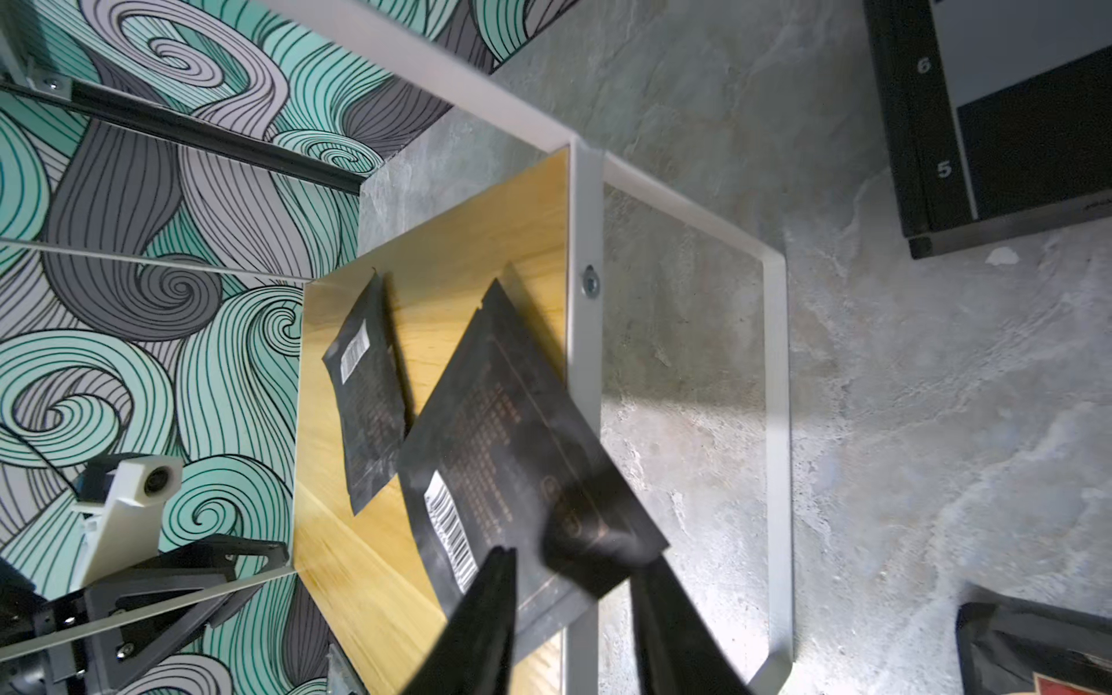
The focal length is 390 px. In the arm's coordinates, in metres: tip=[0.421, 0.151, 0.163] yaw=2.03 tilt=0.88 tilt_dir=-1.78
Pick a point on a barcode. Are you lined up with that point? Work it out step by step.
Barcode: at (438, 498)
Going straight down, the gripper lands at: (567, 564)
Error right in the picture ≈ -0.053 m
Error up in the picture ≈ 0.004 m
Picture right, in the arm's axes = (cos(yaw), sin(yaw)) = (cos(2.03), sin(2.03)) = (-0.443, 0.896)
Picture up, in the arm's axes = (-sin(yaw), cos(yaw)) = (-0.896, -0.443)
Move = error right × picture right + error up × picture up = -0.053 × (-0.443, 0.896) + 0.004 × (-0.896, -0.443) = (0.020, -0.049) m
New position = tip + move = (0.421, 0.151) + (0.020, -0.049) = (0.441, 0.102) m
Length of the move = √(0.020² + (-0.049)²) = 0.053 m
Lined up (within 0.02 m)? 0.053 ≥ 0.02, so no
